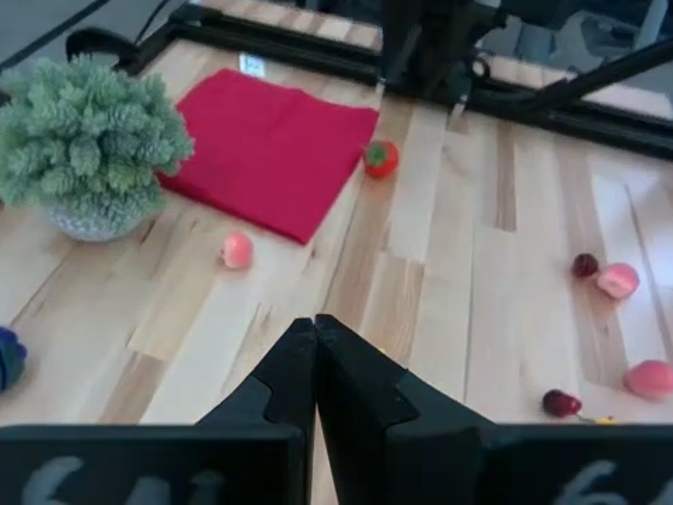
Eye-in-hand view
1. The small dark berry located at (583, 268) stays put; if you carried the red toy strawberry located at (382, 153) there, would you move it right or left across the image?
Right
2. State whether the fingertips appear to the right or left of the pink toy fruit located at (652, 380) in the image.
Left
3. In the image, to move the small dark berry to the red toy strawberry located at (382, 153), is the direction down or up?
Up
4. Would the fingertips undershoot the red toy strawberry located at (382, 153) if the gripper advanced 200 mm? True or false?
True
